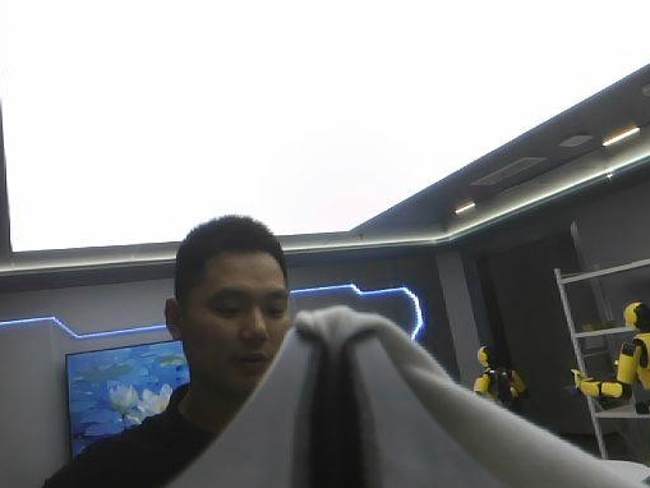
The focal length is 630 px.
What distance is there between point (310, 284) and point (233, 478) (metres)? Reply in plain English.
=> The distance from point (310, 284) to point (233, 478) is 4.28 meters.
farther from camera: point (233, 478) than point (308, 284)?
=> no
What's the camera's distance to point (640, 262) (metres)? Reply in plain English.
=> The distance between the camera and point (640, 262) comes out to 3.82 meters.
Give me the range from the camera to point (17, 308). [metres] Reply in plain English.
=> Point (17, 308) appears at a camera distance of 4.09 meters.
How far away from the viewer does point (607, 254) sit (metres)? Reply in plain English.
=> From the lens, point (607, 254) is about 4.22 meters away.
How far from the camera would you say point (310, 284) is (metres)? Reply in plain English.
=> The depth of point (310, 284) is 4.35 meters.
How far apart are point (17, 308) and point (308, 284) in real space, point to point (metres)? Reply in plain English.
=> Point (308, 284) lies at a distance from point (17, 308) of about 1.86 meters.
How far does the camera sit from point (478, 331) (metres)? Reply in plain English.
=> The estimated depth of point (478, 331) from the camera is 4.60 meters.
